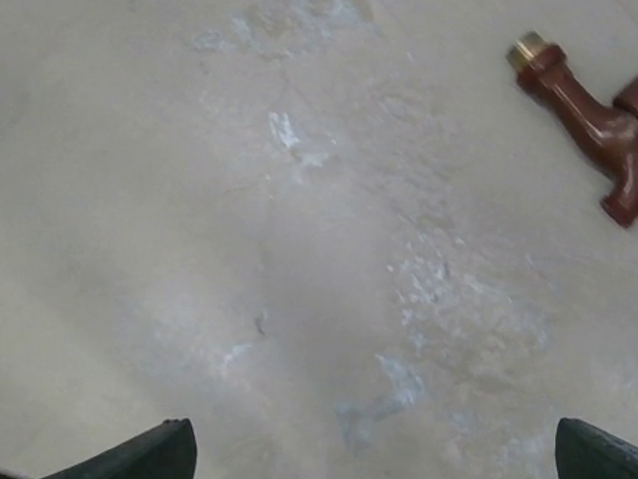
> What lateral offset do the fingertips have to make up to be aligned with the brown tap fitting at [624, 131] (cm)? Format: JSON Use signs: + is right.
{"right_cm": 12.2}
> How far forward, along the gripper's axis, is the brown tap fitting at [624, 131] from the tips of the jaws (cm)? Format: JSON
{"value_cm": 18.0}
